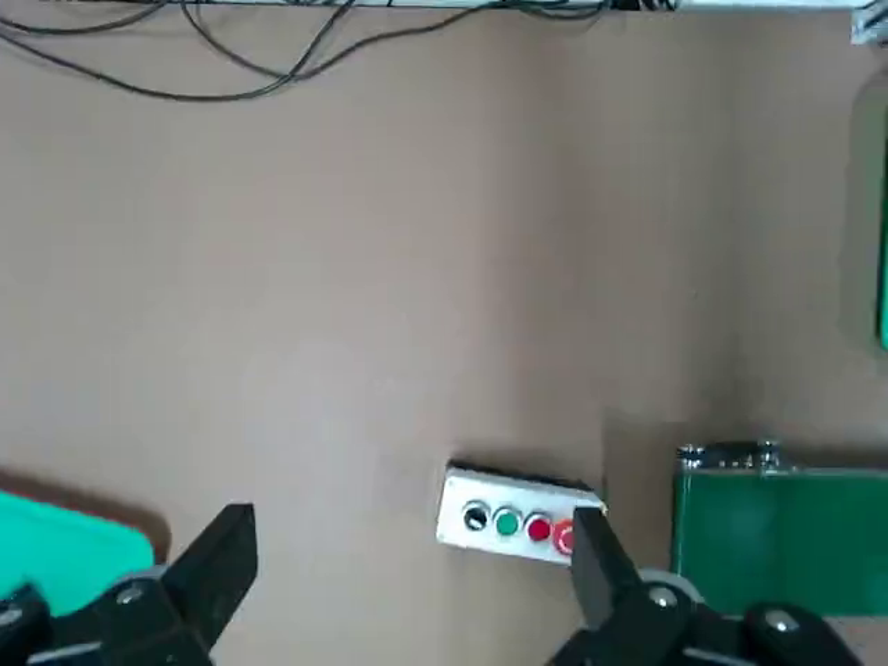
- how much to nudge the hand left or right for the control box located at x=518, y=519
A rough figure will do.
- 8 centimetres right
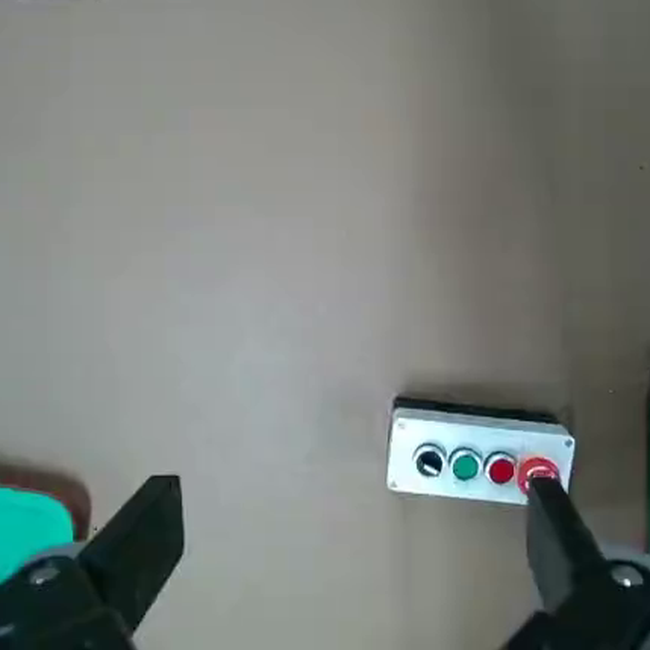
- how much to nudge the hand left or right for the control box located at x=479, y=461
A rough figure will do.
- 8 centimetres right
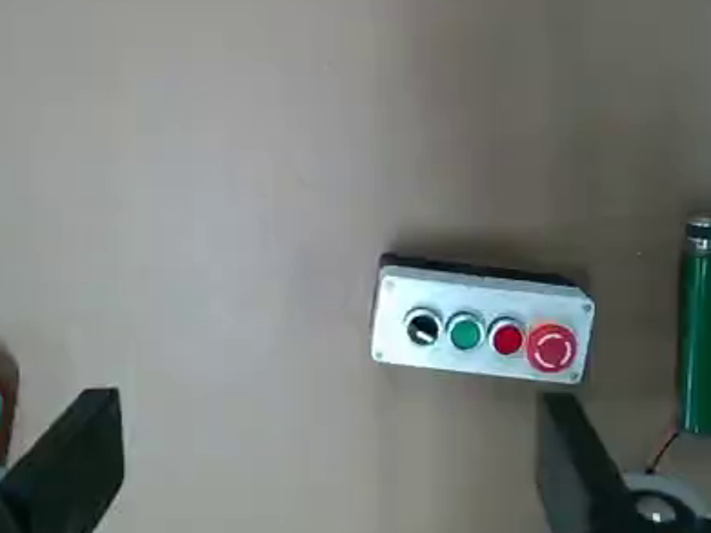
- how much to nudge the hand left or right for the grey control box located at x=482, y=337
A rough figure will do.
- 9 centimetres right
